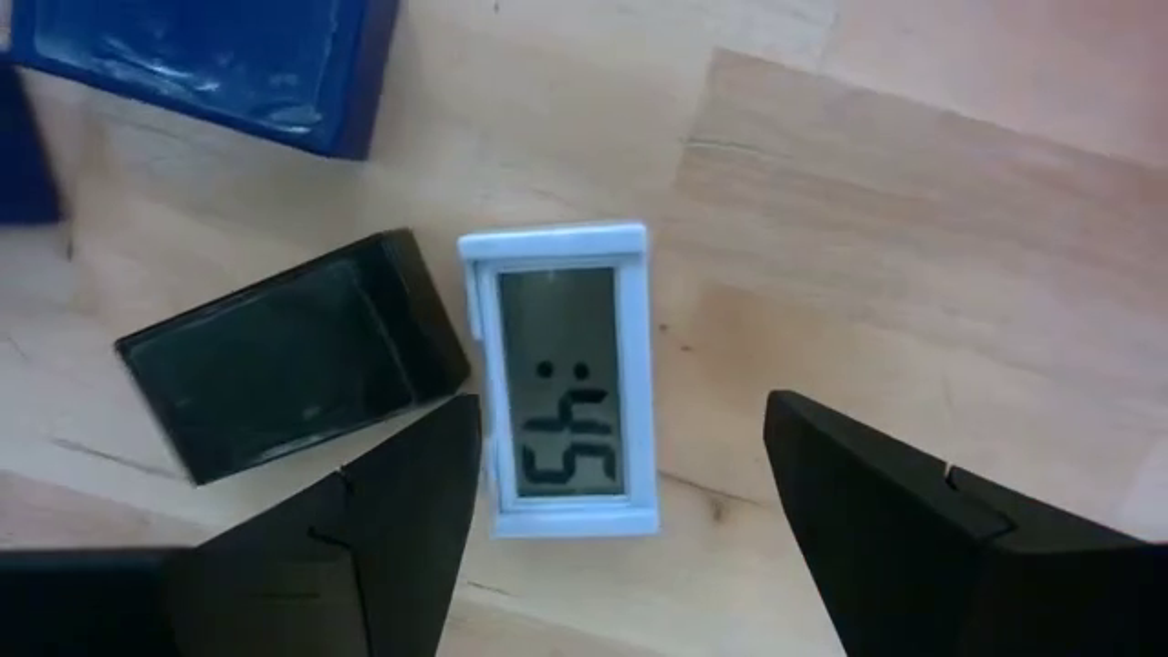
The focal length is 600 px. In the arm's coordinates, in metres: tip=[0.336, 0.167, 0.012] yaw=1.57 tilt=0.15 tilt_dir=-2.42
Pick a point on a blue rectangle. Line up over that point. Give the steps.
Blue rectangle: at (210, 64)
Going straight down, the gripper lands at: (639, 412)
Error right in the image ≈ -0.077 m
Error up in the image ≈ 0.064 m
Image right, in the arm's axes = (cos(yaw), sin(yaw)) = (cos(1.57), sin(1.57)) = (0.001, 1.000)
Image up, in the arm's axes = (-sin(yaw), cos(yaw)) = (-1.000, 0.001)
Move = error right × image right + error up × image up = -0.077 × (0.001, 1.000) + 0.064 × (-1.000, 0.001) = (-0.064, -0.077) m
Goal = tip + move = (0.336, 0.167) + (-0.064, -0.077) = (0.272, 0.090) m
Length of the move = √((-0.064)² + (-0.077)²) = 0.100 m
Already lined up (within 0.02 m)? 0.100 ≥ 0.02, so no
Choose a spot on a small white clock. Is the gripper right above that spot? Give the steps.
Small white clock: at (557, 380)
Going straight down, the gripper lands at: (639, 412)
Error right in the image ≈ -0.017 m
Error up in the image ≈ 0.006 m
Image right, in the arm's axes = (cos(yaw), sin(yaw)) = (cos(1.57), sin(1.57)) = (0.001, 1.000)
Image up, in the arm's axes = (-sin(yaw), cos(yaw)) = (-1.000, 0.001)
Move = error right × image right + error up × image up = -0.017 × (0.001, 1.000) + 0.006 × (-1.000, 0.001) = (-0.006, -0.017) m
Goal = tip + move = (0.336, 0.167) + (-0.006, -0.017) = (0.330, 0.150) m
Length of the move = √((-0.006)² + (-0.017)²) = 0.018 m
Lined up (within 0.02 m)? 0.018 < 0.02, so yes
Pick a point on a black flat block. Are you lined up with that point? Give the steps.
Black flat block: at (274, 375)
Going straight down, the gripper lands at: (639, 412)
Error right in the image ≈ -0.073 m
Error up in the image ≈ 0.006 m
Image right, in the arm's axes = (cos(yaw), sin(yaw)) = (cos(1.57), sin(1.57)) = (0.001, 1.000)
Image up, in the arm's axes = (-sin(yaw), cos(yaw)) = (-1.000, 0.001)
Move = error right × image right + error up × image up = -0.073 × (0.001, 1.000) + 0.006 × (-1.000, 0.001) = (-0.006, -0.073) m
Goal = tip + move = (0.336, 0.167) + (-0.006, -0.073) = (0.330, 0.094) m
Length of the move = √((-0.006)² + (-0.073)²) = 0.073 m
Lined up (within 0.02 m)? 0.073 ≥ 0.02, so no
